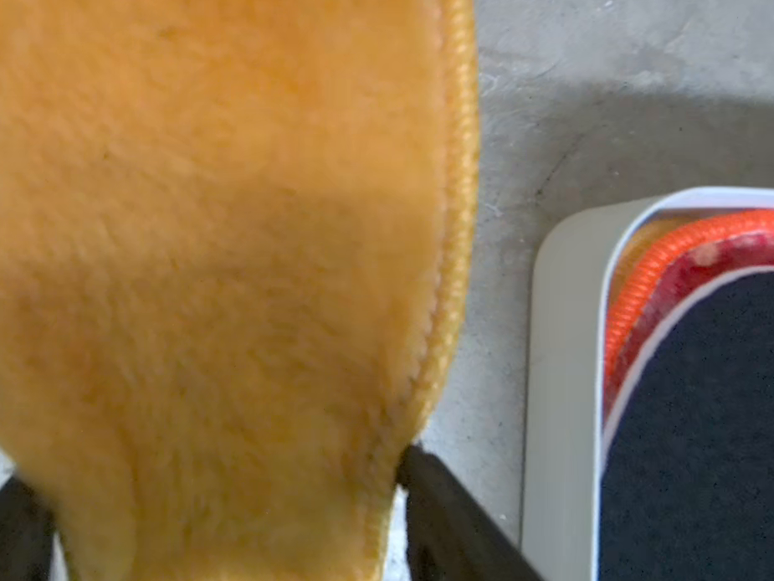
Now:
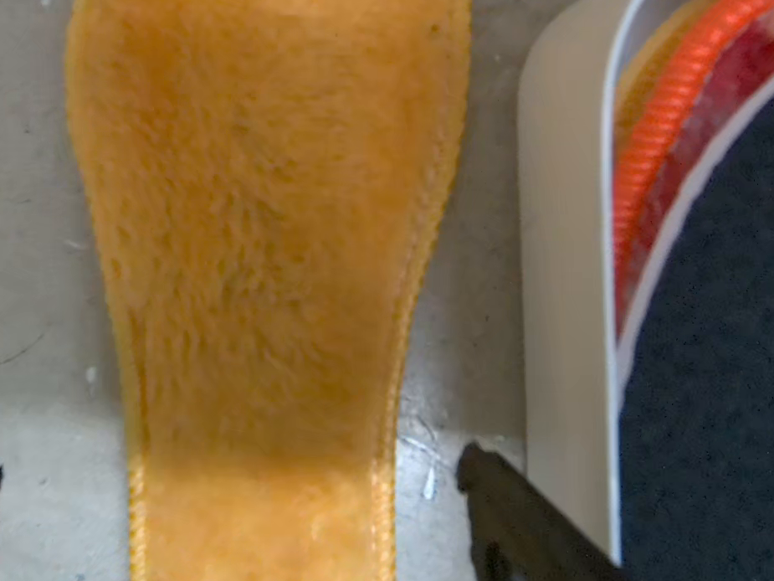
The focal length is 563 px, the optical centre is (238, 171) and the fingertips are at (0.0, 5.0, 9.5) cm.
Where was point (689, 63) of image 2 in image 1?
[646, 270]
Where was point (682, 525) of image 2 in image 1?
out of view
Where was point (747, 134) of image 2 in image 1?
[681, 322]
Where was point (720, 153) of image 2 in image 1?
[664, 332]
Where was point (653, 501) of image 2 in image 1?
[615, 564]
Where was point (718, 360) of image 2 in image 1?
[659, 468]
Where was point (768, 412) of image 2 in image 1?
[689, 509]
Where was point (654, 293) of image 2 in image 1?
[621, 418]
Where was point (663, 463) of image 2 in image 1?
[622, 537]
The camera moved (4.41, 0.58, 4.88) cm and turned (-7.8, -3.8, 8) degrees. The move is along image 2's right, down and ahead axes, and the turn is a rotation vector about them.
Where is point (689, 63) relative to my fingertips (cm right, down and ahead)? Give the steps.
Same point in image 1: (646, 270)
Lens distortion: small, but non-square pixels can throw off triangulation
Estimated depth ≈ 9.3 cm
Right of the camera = (x - centre x) × depth / focal length = (689 - 238) × 9.3 / 563 = 7.4 cm
Down from the camera = (y - centre y) × depth / focal length = (63 - 171) × 9.3 / 563 = -1.8 cm
From the fingertips = (right, down, depth) - fingertips = (7.4, -1.8, 9.3) - (0.0, 5.0, 9.5) = (7.4, -6.8, -0.2) cm
Between the fingers? no
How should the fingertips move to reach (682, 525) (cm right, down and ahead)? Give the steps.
Same point in image 1: out of view, so can't triangulate
Estimated depth ≈ 9.4 cm
Right of the camera ≈ 7.4 cm
Down from the camera ≈ 5.5 cm
From the fingertips = (right, down, depth) - fingertips = (7.4, 5.5, 9.4) - (0.0, 5.0, 9.5) = (7.4, 0.5, -0.1) cm
Between the fingers? no
